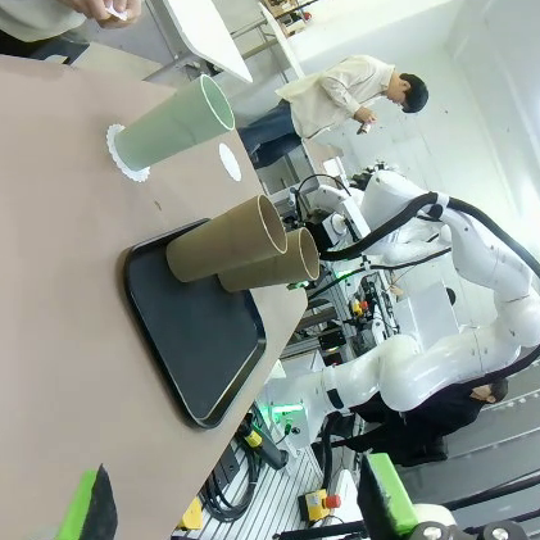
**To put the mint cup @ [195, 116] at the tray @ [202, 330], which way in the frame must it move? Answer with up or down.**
down

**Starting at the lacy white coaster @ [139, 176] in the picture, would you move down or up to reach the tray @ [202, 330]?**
down

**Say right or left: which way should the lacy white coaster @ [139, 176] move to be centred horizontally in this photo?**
right

